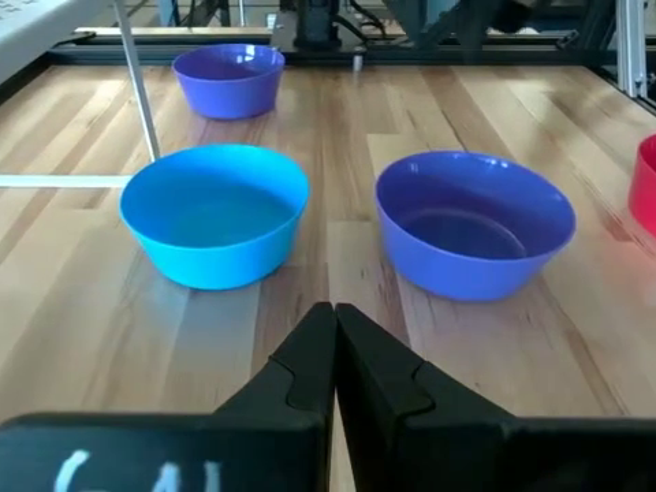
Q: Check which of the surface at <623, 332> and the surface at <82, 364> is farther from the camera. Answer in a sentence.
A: Of the surface at <623, 332> and the surface at <82, 364>, the more distant from the viewpoint is the surface at <623, 332>.
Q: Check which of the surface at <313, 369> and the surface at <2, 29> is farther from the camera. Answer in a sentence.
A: Of the surface at <313, 369> and the surface at <2, 29>, the more distant from the viewpoint is the surface at <2, 29>.
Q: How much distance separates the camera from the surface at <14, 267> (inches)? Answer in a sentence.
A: Seen from the camera, the surface at <14, 267> lies at a depth of 11.3 inches.
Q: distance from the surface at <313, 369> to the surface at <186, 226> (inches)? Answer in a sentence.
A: The distance separating the surface at <313, 369> and the surface at <186, 226> is roughly 10.7 inches.
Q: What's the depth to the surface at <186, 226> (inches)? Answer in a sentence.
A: Looking through the camera, the surface at <186, 226> is about 12.6 inches away.
